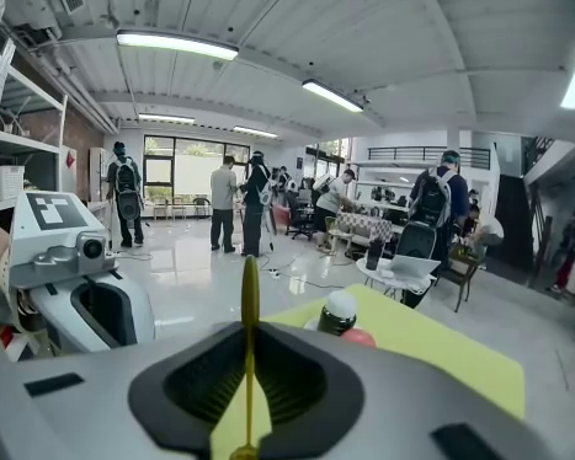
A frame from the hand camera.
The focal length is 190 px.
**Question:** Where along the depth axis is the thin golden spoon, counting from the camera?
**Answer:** Somewhere near 0.1 m.

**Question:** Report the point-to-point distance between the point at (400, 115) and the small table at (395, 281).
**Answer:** They're about 3.3 m apart.

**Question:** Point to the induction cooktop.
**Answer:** No induction cooktop in view, so I can't say.

